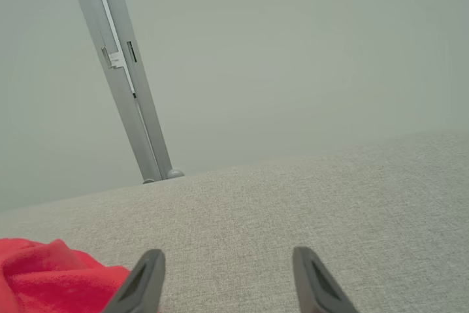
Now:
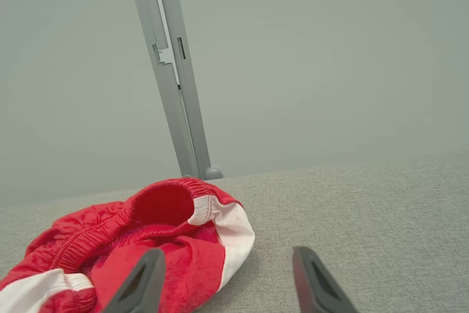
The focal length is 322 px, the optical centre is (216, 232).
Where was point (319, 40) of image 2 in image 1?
[266, 38]
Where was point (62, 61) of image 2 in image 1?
[9, 70]
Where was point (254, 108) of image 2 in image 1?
[210, 108]
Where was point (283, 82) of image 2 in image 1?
[235, 81]
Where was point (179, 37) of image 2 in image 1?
[128, 41]
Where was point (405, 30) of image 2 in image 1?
[347, 25]
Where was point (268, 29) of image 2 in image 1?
[216, 30]
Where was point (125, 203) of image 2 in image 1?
moved
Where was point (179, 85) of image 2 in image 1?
[133, 91]
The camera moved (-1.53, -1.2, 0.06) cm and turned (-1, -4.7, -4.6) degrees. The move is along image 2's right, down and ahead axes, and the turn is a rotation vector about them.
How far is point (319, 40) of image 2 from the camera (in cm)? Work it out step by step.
Same point in image 1: (266, 38)
Lens distortion: small
Corrected for the turn = (266, 38) rotated by (1, 4.7, 4.6) degrees = (310, 32)
Shift in x = 310 - 319 = -9 px, too small to triangulate
Depth ≈ 56.6 cm
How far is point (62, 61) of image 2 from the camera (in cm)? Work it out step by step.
Same point in image 1: (9, 70)
Lens distortion: too large to triangulate
Depth ≈ 60.4 cm
